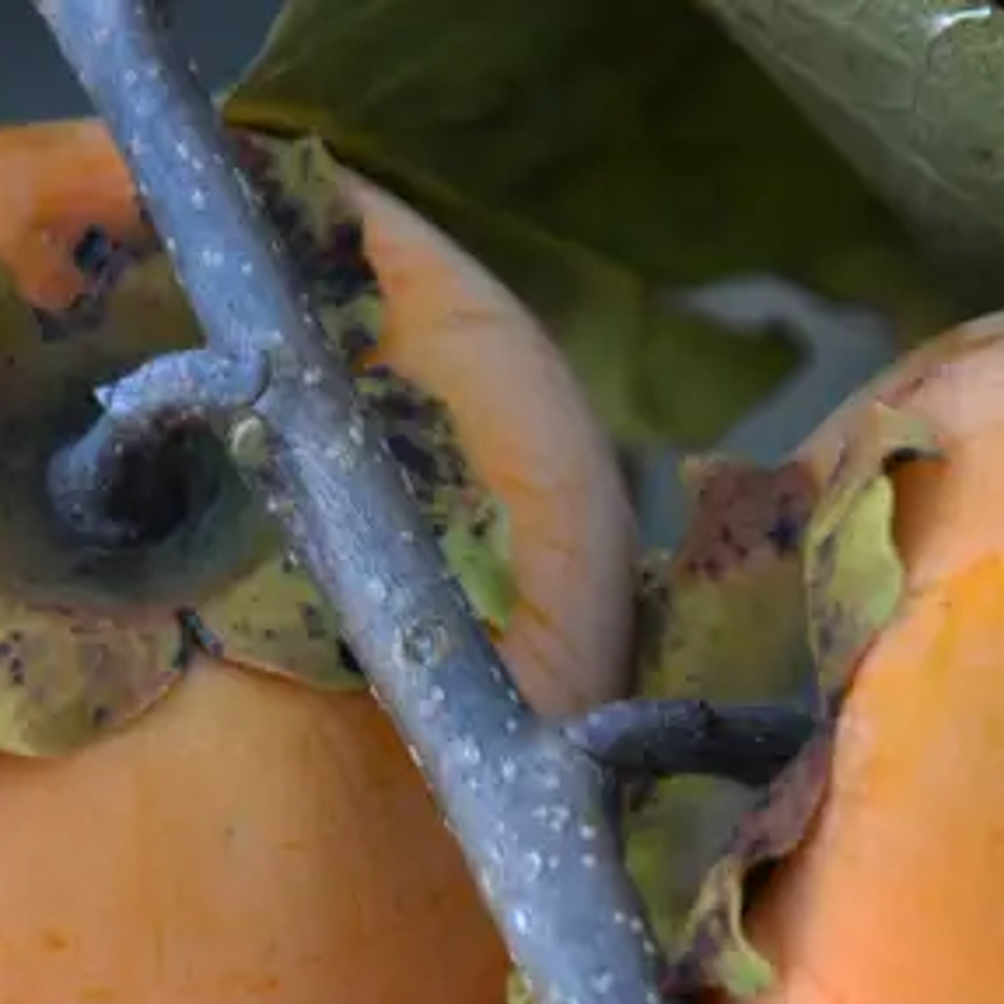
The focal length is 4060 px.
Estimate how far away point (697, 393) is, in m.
0.342
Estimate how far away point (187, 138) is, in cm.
26.0
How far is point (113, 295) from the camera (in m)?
0.282
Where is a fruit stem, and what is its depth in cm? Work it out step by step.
Position in the image: (690, 739)
Opposite edges: (568, 736), (806, 739)
Size in the image = sqrt((806 - 568)**2 + (739 - 736)**2) = 238 px
Real size ~ 1.5 cm
Depth = focal length * real size / size in the image = 4060 * 1.5 / 238 = 25.6 cm
